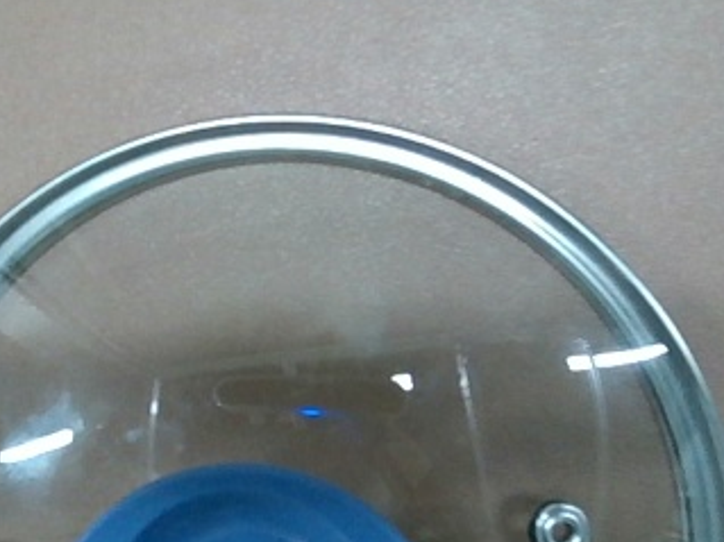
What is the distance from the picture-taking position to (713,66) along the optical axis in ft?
0.56

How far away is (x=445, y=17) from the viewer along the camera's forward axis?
172mm

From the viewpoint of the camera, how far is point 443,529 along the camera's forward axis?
0.562 feet

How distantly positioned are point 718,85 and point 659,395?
5.9 centimetres

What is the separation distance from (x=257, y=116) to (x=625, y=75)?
0.231ft

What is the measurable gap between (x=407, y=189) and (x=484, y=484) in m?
0.06

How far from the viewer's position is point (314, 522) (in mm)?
123

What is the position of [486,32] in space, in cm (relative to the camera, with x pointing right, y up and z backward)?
(2.4, 4.5, -17.2)

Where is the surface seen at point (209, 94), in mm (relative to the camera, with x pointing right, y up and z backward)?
(-30, 35, -174)

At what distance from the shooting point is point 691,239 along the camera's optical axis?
0.17 meters

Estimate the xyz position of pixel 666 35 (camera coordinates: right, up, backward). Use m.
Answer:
(0.057, 0.044, -0.171)

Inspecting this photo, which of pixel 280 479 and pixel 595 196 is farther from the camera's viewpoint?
pixel 595 196

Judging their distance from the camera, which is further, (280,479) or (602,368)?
(602,368)

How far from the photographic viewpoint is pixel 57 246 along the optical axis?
174mm

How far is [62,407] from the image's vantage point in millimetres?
175

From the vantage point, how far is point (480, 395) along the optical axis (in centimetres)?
17.2

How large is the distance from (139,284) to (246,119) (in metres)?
0.04

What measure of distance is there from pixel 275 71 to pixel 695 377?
0.324 ft

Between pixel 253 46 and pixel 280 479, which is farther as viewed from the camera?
pixel 253 46

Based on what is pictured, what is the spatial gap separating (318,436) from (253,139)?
60mm

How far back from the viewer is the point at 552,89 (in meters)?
0.17
